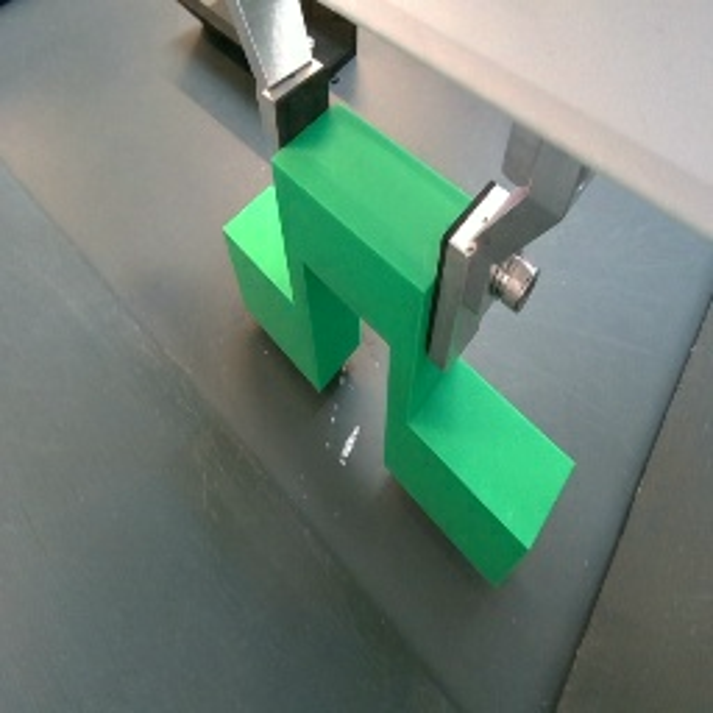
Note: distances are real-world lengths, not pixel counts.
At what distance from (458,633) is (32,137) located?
36.5cm

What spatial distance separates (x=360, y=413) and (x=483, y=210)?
0.130 meters

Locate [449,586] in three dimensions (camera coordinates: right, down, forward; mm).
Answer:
(45, 77, 193)

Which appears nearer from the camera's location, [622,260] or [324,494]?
[324,494]

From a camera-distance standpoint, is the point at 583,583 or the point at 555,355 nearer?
the point at 583,583

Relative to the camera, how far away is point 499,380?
23.2 cm

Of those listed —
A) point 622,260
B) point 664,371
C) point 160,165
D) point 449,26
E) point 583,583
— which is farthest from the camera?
point 160,165

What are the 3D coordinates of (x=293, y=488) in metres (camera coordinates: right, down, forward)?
(-0.026, 0.048, 0.210)

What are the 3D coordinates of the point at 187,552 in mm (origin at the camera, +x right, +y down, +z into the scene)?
(-56, 52, 151)

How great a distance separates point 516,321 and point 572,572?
4.02 inches

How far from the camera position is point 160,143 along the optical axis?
305mm

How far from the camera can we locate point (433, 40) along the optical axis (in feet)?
0.249

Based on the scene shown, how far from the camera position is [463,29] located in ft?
0.233

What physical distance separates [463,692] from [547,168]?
6.27 inches

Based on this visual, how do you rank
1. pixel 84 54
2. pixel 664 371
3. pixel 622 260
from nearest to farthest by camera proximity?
pixel 664 371 → pixel 622 260 → pixel 84 54

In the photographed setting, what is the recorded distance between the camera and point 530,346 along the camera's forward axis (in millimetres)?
240

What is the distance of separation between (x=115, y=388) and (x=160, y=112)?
196mm

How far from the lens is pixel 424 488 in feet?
0.593

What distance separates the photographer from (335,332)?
8.08 inches

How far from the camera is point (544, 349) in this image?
0.783 feet

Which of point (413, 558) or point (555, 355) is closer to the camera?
point (413, 558)

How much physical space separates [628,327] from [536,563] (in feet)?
0.396

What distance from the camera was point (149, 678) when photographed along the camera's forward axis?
11.8cm
